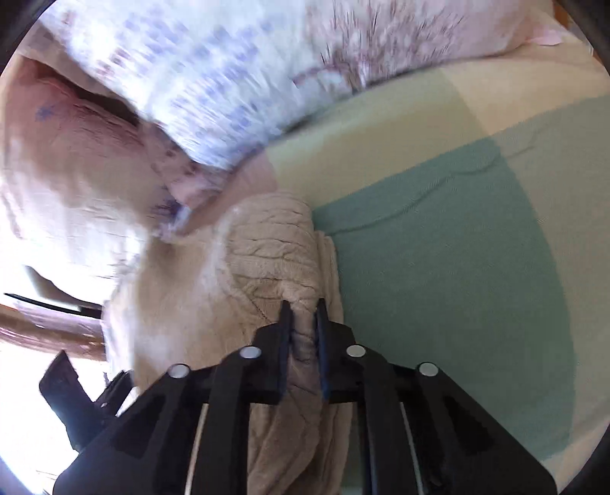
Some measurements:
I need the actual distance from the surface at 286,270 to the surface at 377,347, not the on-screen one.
2.3 inches

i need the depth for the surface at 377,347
4.1 inches

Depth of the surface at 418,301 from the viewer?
3.9 inches

